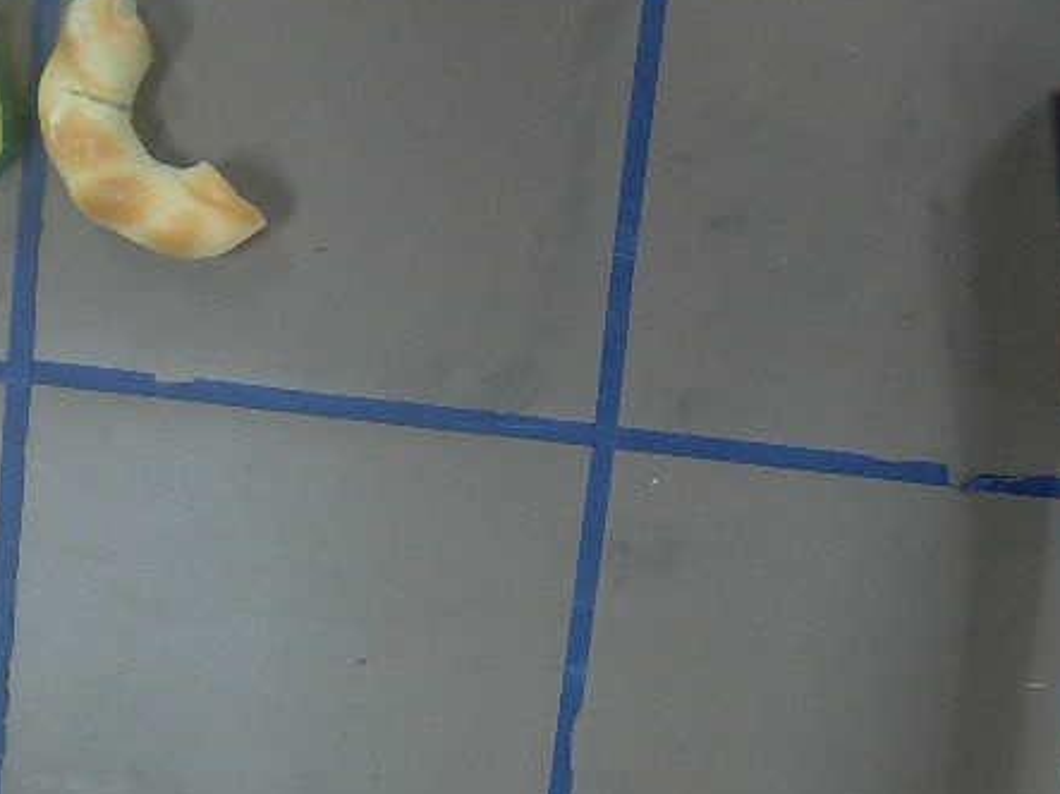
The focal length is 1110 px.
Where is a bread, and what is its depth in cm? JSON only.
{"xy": [130, 147], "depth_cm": 43.7}
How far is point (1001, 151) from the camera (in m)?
0.48
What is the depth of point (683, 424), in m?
0.48
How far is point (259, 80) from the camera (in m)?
0.46
